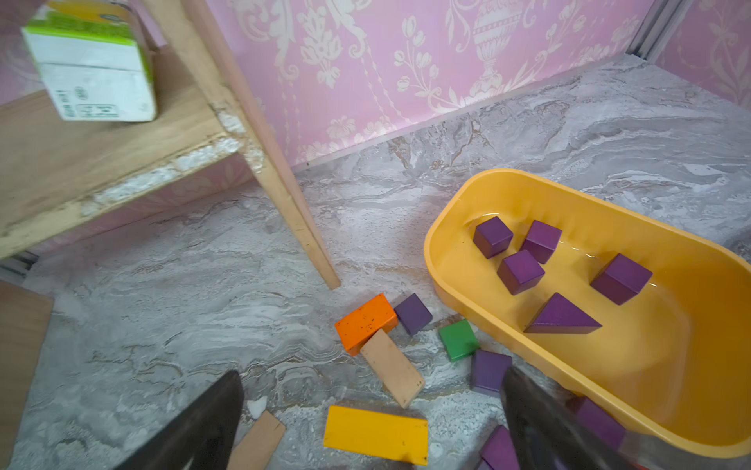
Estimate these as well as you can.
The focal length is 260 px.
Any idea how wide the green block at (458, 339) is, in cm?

3.2

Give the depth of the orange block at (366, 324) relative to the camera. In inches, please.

10.5

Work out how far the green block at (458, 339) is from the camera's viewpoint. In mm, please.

258

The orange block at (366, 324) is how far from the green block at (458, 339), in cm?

9.1

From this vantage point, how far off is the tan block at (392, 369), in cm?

24.0

